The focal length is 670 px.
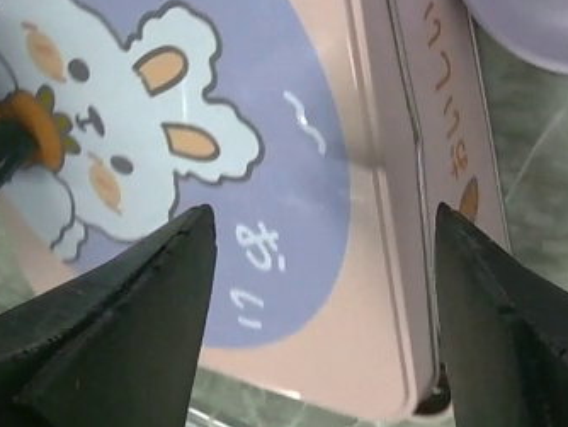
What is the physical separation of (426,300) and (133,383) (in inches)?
3.93

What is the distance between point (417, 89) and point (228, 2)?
0.166 ft

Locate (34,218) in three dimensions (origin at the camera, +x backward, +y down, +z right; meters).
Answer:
(-0.260, 0.001, -0.093)

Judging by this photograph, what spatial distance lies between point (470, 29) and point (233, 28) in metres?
0.075

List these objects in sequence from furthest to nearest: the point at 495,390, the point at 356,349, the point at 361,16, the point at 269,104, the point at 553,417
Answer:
the point at 356,349, the point at 269,104, the point at 361,16, the point at 495,390, the point at 553,417

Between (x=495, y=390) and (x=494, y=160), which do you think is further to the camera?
(x=494, y=160)

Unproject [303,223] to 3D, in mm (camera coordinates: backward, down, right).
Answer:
(-183, 3, 6)

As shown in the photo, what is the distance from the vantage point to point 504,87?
197 mm

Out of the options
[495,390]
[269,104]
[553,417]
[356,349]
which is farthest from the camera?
[356,349]

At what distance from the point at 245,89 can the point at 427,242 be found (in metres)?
0.061

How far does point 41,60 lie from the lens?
0.208 meters

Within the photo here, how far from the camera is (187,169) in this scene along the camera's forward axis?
0.650ft

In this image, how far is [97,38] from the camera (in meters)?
0.189

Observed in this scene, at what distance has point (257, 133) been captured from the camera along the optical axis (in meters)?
0.175

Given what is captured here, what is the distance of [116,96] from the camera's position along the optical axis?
19.8 cm

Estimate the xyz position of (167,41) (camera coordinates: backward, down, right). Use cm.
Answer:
(-17.5, -4.5, -3.1)

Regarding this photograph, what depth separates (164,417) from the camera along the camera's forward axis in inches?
4.57

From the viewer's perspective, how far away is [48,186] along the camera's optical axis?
0.800 feet

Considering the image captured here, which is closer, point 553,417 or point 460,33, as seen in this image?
point 553,417

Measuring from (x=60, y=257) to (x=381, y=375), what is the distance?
0.445 ft

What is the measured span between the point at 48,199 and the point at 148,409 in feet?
0.521

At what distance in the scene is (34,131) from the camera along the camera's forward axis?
232 mm

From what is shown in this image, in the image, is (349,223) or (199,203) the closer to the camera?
(349,223)
